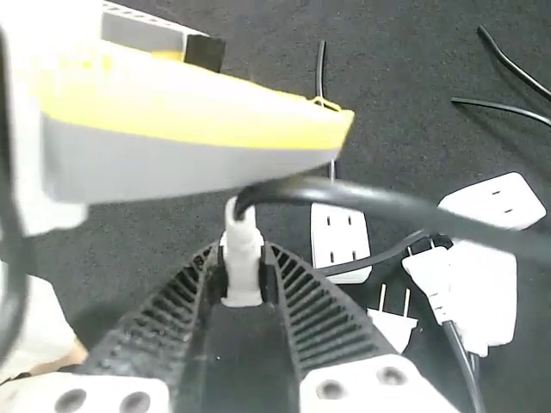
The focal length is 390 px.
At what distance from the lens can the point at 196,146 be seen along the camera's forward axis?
76mm

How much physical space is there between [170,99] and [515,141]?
25.5 cm

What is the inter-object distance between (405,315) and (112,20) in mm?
191

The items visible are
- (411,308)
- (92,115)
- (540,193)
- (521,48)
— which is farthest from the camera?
(521,48)

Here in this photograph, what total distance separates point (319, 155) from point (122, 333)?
0.203 ft

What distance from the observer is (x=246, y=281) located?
0.127m

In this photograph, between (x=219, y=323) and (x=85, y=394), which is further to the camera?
(x=219, y=323)

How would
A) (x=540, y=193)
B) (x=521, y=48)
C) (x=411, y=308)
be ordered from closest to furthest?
(x=411, y=308) → (x=540, y=193) → (x=521, y=48)

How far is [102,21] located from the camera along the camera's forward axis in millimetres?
111

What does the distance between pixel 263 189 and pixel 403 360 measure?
48 millimetres

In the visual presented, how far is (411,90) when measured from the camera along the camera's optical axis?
27.6 centimetres

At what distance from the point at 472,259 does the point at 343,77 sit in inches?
6.00

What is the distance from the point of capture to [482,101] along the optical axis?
0.878 feet

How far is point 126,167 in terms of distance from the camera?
0.073 metres

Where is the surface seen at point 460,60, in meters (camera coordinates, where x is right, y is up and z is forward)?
(0.138, 0.102, 0.285)

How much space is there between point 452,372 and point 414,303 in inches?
1.47

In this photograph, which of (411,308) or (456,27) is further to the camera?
(456,27)

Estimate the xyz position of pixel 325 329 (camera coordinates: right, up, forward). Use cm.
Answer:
(1.3, -3.0, 9.2)

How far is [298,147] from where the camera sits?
3.53 inches

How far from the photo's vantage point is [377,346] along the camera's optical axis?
8.6 cm

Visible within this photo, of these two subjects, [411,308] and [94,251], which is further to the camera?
[94,251]

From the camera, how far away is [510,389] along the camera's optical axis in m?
0.194

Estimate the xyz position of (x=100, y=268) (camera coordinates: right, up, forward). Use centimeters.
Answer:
(-10.1, -4.0, 23.3)
